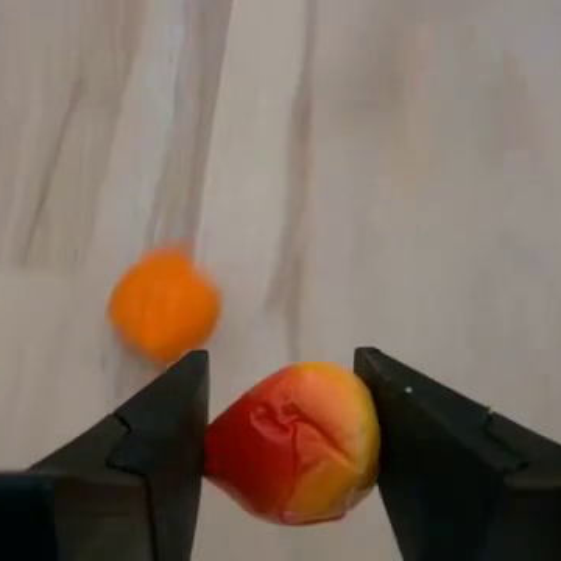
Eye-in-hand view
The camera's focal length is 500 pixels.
**Question:** Turn this picture through a half turn: is the small orange fruit at pixel (164, 296) then on the left or right of it?
Options: left | right
**Answer:** right

**Question:** Counting objects from the left edge of the photo, would the small orange-yellow fruit at pixel (293, 441) be counted before the small orange fruit at pixel (164, 296)?
Options: yes | no
**Answer:** no

**Question:** Trimming the picture strip by strip from its bottom, does the small orange-yellow fruit at pixel (293, 441) survive longer than the small orange fruit at pixel (164, 296)?
Options: yes | no
**Answer:** no

**Question:** In a depth map where nearer surfaces are rendered brighter, which of the small orange fruit at pixel (164, 296) or the small orange-yellow fruit at pixel (293, 441) would appear darker?
Options: the small orange fruit | the small orange-yellow fruit
**Answer:** the small orange fruit

